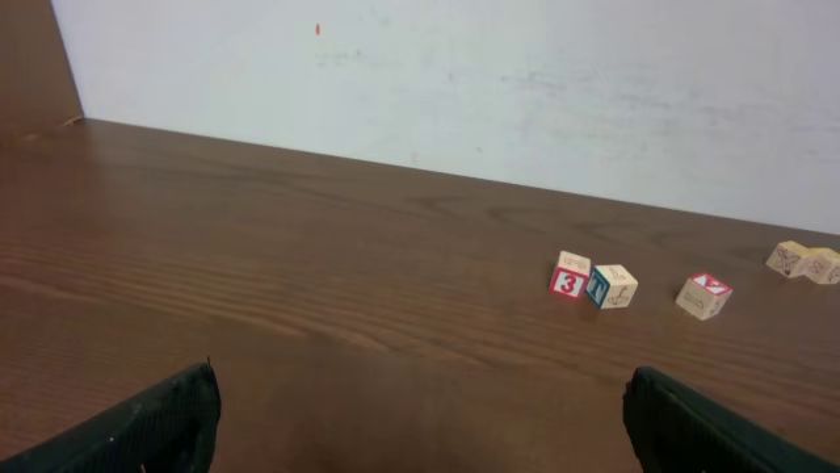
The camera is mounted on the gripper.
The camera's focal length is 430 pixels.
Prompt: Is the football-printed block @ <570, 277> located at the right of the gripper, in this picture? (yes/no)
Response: Yes

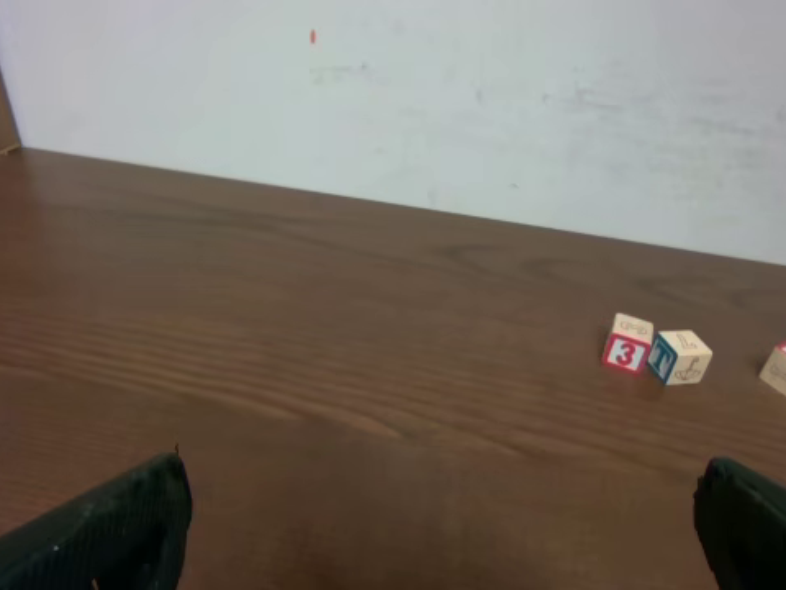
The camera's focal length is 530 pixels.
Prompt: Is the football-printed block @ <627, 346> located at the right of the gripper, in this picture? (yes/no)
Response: Yes

